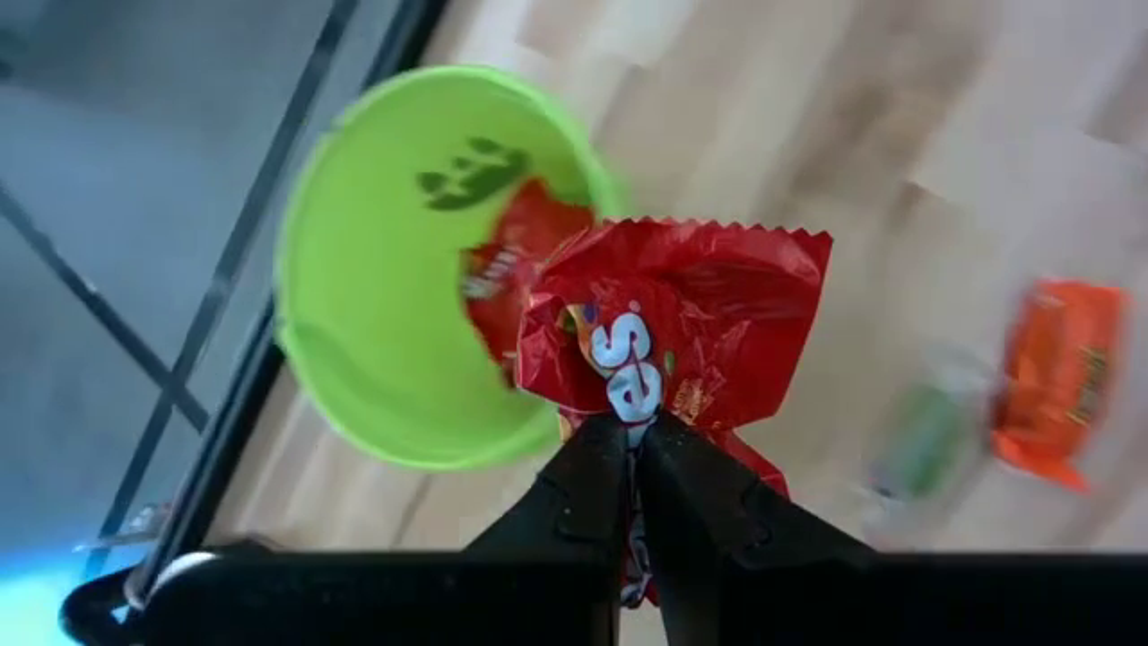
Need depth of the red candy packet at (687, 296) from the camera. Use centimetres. Its depth is about 11.2 centimetres.
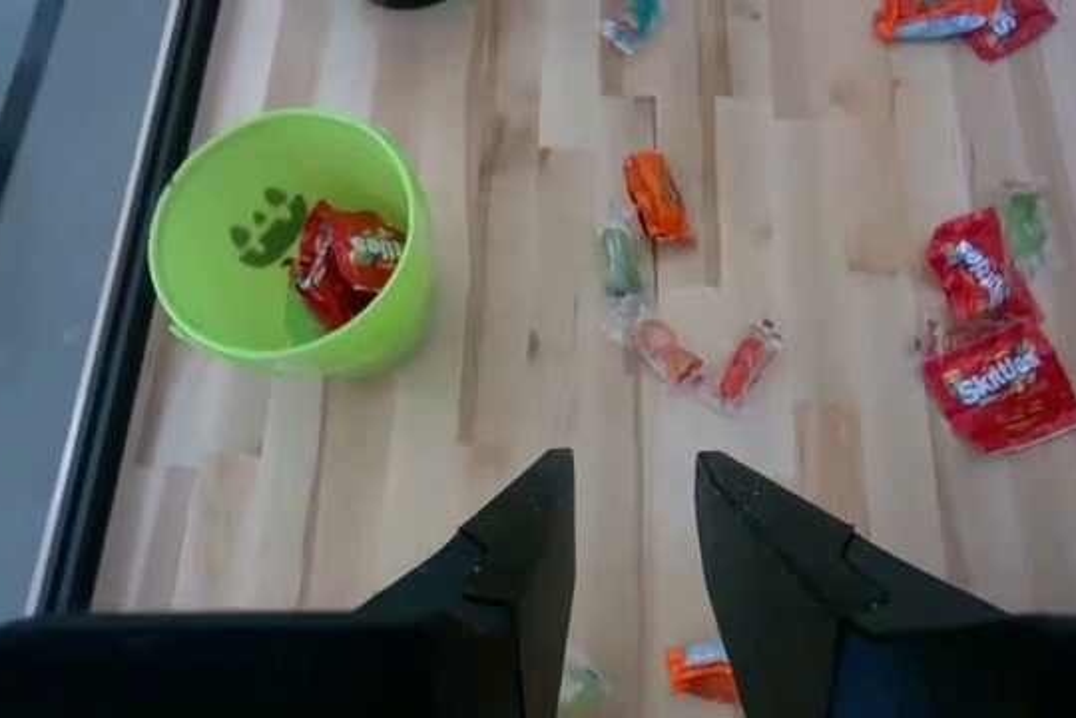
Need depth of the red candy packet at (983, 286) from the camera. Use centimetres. Its depth is about 42.0 centimetres.
